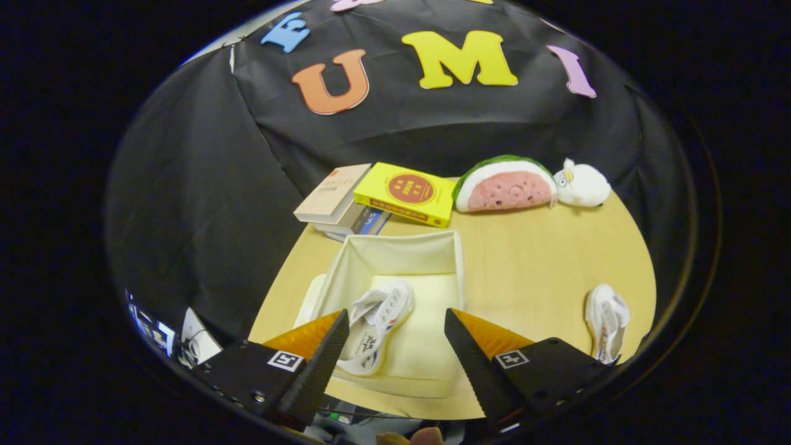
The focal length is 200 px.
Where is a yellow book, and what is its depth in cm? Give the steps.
Location: (408, 192)
Opposite edges: (362, 178), (452, 206)
Apparent size = √((452 - 362)² + (206 - 178)²) = 94 px
Real size ≈ 26.9 cm
Distance from the camera = focal length · real size / apparent size = 200 · 26.9 / 94 = 57.2 cm
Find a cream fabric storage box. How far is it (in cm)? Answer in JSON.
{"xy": [418, 258], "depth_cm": 34.9}
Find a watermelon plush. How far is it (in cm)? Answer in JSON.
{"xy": [509, 183], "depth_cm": 44.0}
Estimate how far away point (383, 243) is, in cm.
32.8
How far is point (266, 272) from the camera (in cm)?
84.5
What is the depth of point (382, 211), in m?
0.602
